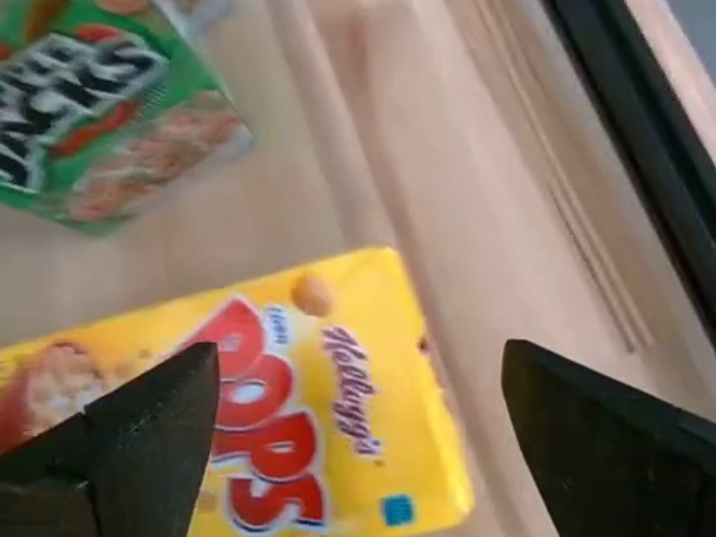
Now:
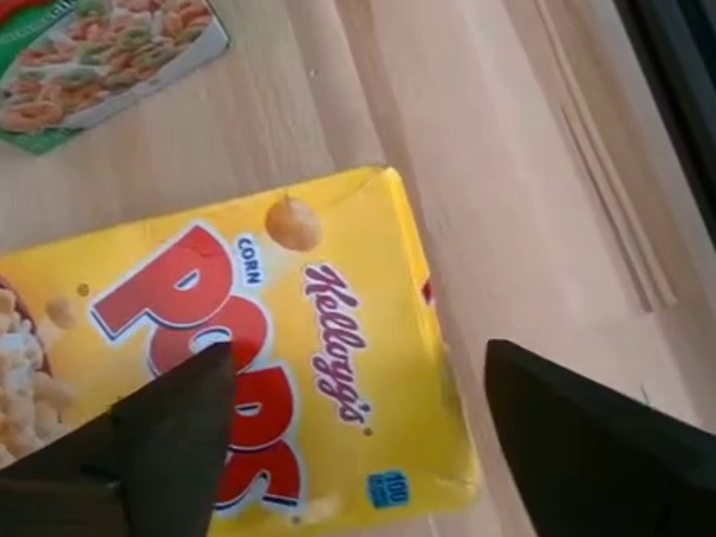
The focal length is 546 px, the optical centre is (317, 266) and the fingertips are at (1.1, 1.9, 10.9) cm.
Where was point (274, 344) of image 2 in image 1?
[299, 393]
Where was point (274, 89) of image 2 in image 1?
[291, 174]
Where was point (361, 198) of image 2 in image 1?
[366, 273]
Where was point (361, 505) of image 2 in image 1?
[375, 525]
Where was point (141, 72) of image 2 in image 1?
[182, 169]
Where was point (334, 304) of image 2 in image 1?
[348, 359]
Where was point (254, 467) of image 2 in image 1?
[285, 495]
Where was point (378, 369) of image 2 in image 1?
[385, 411]
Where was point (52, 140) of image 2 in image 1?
[110, 225]
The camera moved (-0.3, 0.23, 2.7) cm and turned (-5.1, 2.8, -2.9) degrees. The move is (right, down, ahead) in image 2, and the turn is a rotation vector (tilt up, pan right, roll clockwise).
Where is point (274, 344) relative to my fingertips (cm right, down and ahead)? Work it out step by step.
In image 1: (299, 393)
Lens distortion: small
With the camera's turn undone = (299, 393) rotated by (5.1, -2.8, 2.9) degrees = (268, 341)
Shift in x = 268 - 274 = -6 px, too small to triangulate
Depth by eye ≈ 10.7 cm
Right of the camera = (x - centre x) * depth / focal length = (274 - 317) * 10.7 / 546 = -0.8 cm
Down from the camera = (y - centre y) * depth / focal length = (344 - 266) * 10.7 / 546 = 1.5 cm
From the fingertips = (right, down, depth) - fingertips = (-0.8, 1.5, 10.7) - (1.1, 1.9, 10.9) = (-1.9, -0.4, -0.2) cm
Between the fingers? yes
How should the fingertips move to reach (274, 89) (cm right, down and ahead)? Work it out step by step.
In image 1: (291, 174)
Lens distortion: small
With the camera's turn undone = (291, 174) rotated by (5.1, -2.8, 2.9) degrees = (269, 121)
Shift in y = 121 - 89 = 32 px
Pixels from centre = 121 - 266 = -145 px
Depth = (focal length * move down - pixels from centre * move ahead) / shift = (546 * 0.23 - (-145) * 2.7) / 32 = (125.58 - (-391.5)) / 32 = 517.08 / 32 = 16.2 cm
Right of the camera = (x - centre x) * depth / focal length = (274 - 317) * 16.2 / 546 = -1.3 cm
Down from the camera = (y - centre y) * depth / focal length = (89 - 266) * 16.2 / 546 = -5.3 cm
From the fingertips = (right, down, depth) - fingertips = (-1.3, -5.3, 16.2) - (1.1, 1.9, 10.9) = (-2.4, -7.2, 5.3) cm
Between the fingers? no
